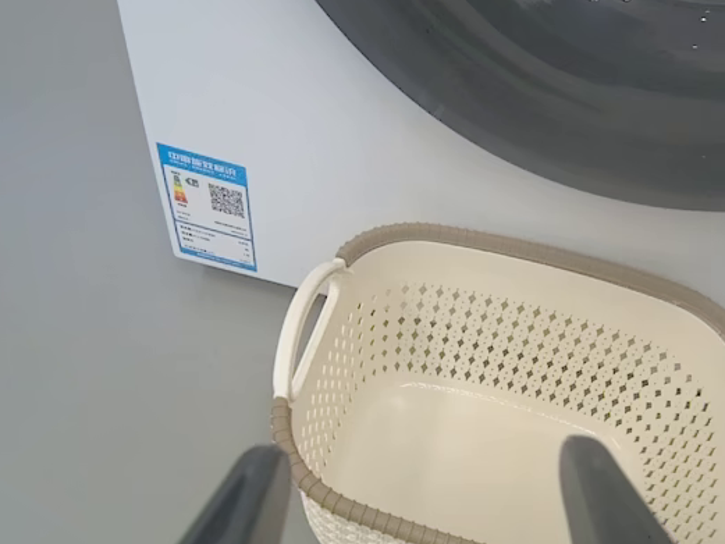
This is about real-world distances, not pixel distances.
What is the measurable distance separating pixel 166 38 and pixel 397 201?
170 mm

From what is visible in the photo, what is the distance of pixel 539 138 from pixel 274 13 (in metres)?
0.16

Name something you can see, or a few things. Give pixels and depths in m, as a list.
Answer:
- washing machine door (529, 93): 0.349 m
- cream basket (529, 344): 0.496 m
- blue label sticker (206, 206): 0.527 m

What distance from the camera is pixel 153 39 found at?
438 millimetres

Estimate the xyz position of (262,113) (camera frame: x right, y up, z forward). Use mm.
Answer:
(-62, 99, 451)

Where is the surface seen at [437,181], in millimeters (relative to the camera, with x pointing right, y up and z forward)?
(49, 58, 448)

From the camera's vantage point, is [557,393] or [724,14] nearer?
[724,14]

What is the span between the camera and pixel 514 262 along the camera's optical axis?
0.46 m

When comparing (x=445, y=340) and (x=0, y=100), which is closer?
(x=445, y=340)

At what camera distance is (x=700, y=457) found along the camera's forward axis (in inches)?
16.17

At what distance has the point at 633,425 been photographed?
0.49 m

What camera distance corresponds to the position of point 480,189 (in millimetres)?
442

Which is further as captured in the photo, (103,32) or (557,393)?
(103,32)

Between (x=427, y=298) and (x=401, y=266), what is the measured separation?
0.120 feet

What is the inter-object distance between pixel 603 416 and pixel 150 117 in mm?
393

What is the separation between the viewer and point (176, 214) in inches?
21.45

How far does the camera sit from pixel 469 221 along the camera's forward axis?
18.22 inches

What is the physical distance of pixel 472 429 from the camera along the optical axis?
19.95 inches
